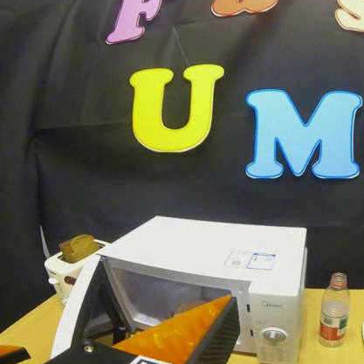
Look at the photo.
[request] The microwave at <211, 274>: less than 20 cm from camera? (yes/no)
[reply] No
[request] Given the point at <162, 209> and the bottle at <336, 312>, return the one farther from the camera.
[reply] The point at <162, 209>
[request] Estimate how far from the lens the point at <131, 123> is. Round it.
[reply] 98 cm
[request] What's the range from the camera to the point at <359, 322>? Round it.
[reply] 49 cm
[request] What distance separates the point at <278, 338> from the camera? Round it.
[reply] 38 cm
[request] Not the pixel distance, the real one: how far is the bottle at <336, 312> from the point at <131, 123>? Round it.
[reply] 89 cm
